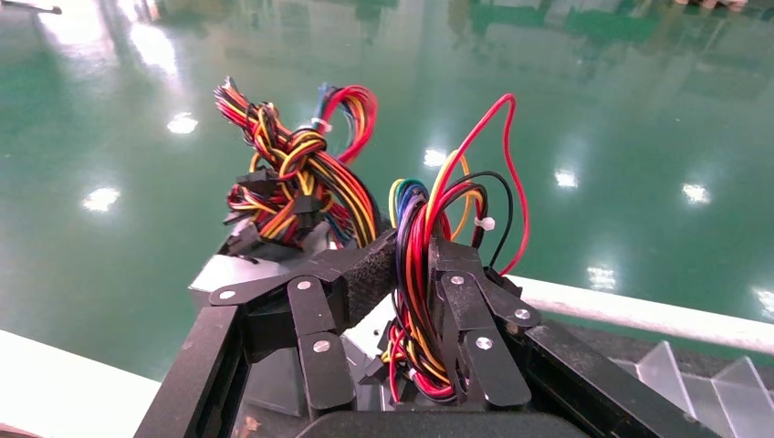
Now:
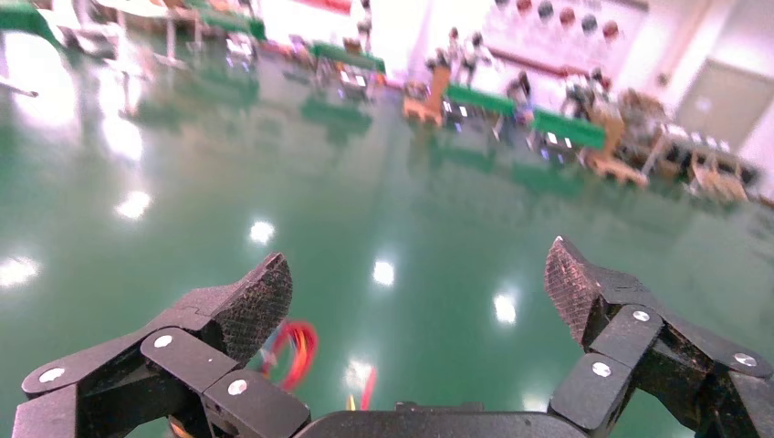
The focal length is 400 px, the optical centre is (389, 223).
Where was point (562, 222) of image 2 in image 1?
[630, 72]
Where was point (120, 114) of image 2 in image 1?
[142, 19]
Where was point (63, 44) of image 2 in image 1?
out of view
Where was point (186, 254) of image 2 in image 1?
[236, 149]
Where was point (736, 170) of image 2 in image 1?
out of view
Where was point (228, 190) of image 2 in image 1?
[264, 82]
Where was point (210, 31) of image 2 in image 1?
out of view
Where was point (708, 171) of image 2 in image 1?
out of view
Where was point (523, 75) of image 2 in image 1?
out of view
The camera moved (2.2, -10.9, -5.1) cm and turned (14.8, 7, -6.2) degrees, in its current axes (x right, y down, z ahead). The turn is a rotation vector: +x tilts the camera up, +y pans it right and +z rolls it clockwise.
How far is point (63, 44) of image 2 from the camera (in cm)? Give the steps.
In image 1: out of view, so can't triangulate
Depth by eye ≈ 419.5 cm
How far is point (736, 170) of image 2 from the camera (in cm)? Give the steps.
In image 1: out of view, so can't triangulate
Depth by eye ≈ 448.3 cm
